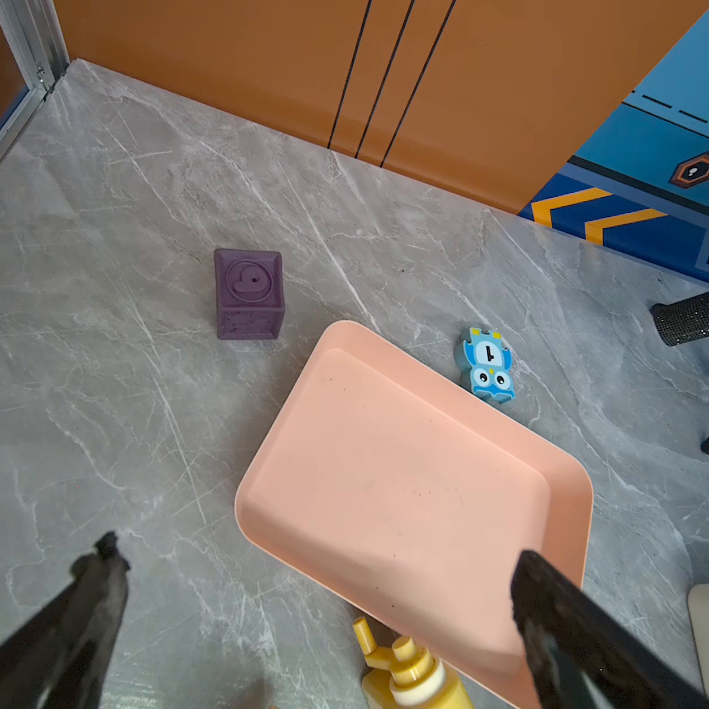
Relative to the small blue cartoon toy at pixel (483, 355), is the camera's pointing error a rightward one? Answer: no
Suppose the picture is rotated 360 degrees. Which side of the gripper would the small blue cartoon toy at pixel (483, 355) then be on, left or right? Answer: right
